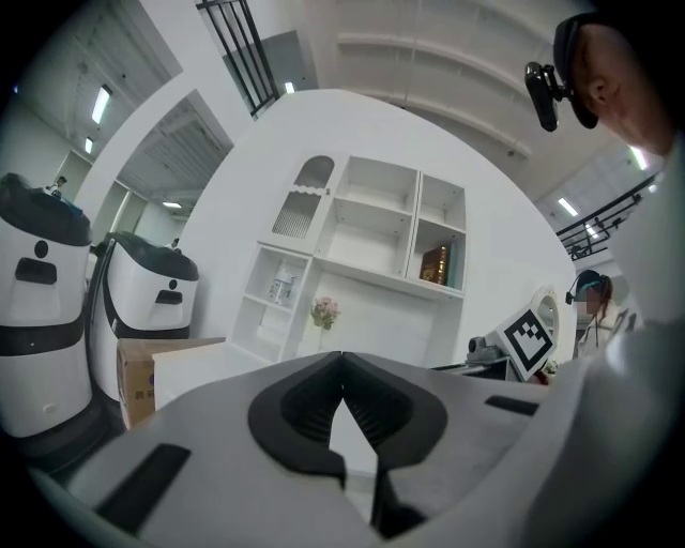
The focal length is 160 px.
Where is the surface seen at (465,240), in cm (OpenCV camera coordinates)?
(60.7, -16.3, 67.6)

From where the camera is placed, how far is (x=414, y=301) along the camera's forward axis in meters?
0.868

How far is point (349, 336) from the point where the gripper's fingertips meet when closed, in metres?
0.800

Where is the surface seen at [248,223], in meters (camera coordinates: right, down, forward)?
(-0.675, -0.365, 1.053)

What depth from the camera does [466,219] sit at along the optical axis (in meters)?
0.696

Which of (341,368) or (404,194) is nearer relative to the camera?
(341,368)

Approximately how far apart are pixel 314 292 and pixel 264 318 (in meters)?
0.360

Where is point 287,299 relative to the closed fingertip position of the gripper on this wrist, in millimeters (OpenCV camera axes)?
(-260, 67, 611)

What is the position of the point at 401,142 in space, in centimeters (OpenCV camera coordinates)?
(52.2, -113.5, 113.2)

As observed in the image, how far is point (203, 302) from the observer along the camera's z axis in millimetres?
958

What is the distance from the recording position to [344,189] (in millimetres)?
913

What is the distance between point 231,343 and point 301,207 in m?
0.741

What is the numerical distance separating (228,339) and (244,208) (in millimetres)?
958

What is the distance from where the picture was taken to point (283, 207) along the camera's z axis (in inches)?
30.01

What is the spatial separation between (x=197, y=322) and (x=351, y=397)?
1.382 meters

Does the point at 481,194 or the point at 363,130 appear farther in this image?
the point at 363,130

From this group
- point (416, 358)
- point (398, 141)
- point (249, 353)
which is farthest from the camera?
point (398, 141)

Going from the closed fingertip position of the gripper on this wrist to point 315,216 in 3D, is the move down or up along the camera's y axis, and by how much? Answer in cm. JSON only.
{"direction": "up", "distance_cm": 31.9}

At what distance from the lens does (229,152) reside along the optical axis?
1.346 m

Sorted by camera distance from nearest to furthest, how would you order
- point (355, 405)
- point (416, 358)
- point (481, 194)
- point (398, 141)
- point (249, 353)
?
1. point (355, 405)
2. point (249, 353)
3. point (416, 358)
4. point (481, 194)
5. point (398, 141)

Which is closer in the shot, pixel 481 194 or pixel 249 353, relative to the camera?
pixel 249 353

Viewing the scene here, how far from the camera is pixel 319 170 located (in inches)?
31.81

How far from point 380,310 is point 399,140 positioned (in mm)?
1434

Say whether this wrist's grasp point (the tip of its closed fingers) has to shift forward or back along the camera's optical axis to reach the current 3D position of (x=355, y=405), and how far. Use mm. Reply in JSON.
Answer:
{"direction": "back", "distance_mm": 22}

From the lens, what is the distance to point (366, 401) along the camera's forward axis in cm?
8.0

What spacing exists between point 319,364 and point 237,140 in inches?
92.28

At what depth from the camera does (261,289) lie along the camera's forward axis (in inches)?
32.04
